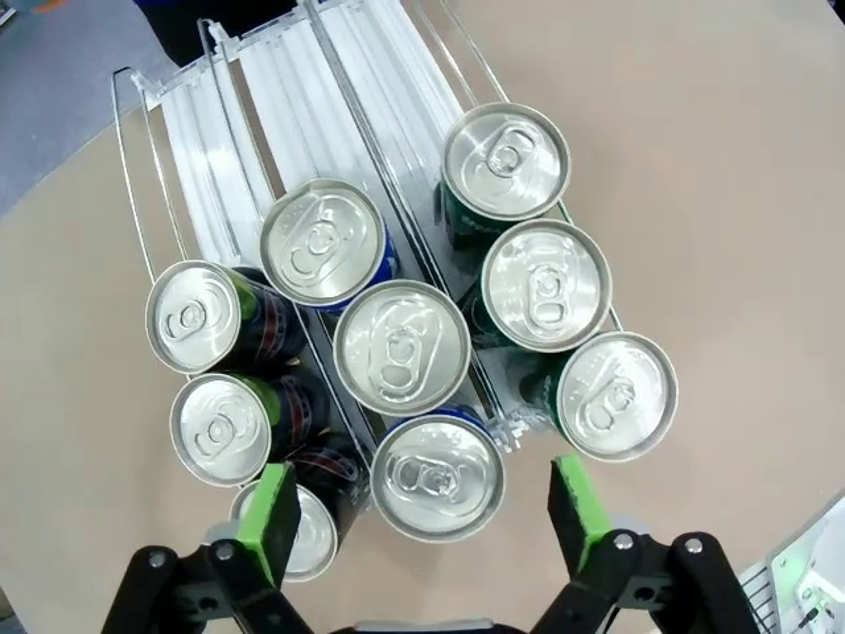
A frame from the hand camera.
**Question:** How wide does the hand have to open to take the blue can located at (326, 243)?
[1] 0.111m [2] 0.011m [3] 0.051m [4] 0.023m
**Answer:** 3

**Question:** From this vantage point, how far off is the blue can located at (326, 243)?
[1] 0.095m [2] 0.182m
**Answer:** 2

